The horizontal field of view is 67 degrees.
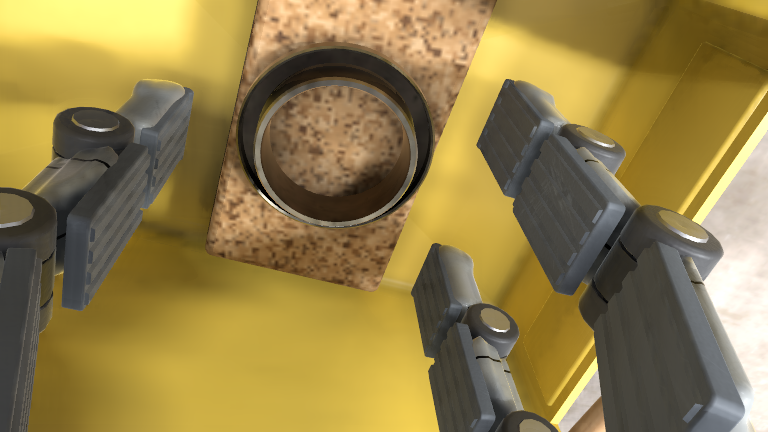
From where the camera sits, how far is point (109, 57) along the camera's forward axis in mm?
186

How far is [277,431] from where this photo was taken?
0.541 feet

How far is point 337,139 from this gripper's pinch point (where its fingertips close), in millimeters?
33

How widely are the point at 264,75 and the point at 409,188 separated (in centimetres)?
5.6

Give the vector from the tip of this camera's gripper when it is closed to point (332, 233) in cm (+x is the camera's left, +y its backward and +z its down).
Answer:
(0.2, -4.5, 1.2)

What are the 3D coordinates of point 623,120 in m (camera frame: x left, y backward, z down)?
(-0.081, -0.194, -0.032)

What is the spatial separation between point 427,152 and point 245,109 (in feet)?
0.18

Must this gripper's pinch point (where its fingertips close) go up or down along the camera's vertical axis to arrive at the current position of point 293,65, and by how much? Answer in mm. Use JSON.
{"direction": "up", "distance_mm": 35}

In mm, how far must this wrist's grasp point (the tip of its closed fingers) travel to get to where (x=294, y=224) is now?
46

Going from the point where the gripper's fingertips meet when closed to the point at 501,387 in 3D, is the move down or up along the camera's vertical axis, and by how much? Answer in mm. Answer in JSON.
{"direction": "down", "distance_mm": 46}

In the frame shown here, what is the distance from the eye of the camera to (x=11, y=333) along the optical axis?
0.229 feet

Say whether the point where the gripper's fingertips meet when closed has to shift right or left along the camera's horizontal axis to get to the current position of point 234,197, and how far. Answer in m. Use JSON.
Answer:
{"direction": "left", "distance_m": 0.033}

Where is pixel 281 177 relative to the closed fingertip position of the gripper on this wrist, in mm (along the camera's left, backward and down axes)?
(16, -28, -5)

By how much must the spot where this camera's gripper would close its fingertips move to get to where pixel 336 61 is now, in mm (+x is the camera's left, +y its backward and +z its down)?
(-2, -13, -37)

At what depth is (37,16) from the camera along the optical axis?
0.18 m

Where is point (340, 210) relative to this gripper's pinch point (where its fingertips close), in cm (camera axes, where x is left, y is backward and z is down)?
(-0.2, -3.1, 0.5)

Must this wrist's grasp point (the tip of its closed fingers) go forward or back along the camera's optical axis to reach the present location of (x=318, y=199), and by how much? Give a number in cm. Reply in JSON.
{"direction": "forward", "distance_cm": 3.4}

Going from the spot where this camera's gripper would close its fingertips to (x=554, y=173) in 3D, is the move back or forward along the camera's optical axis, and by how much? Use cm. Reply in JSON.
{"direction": "back", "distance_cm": 3.1}

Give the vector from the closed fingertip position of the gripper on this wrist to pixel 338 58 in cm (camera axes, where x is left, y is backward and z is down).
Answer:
(-0.2, -1.3, -3.7)

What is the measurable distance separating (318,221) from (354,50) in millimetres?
50
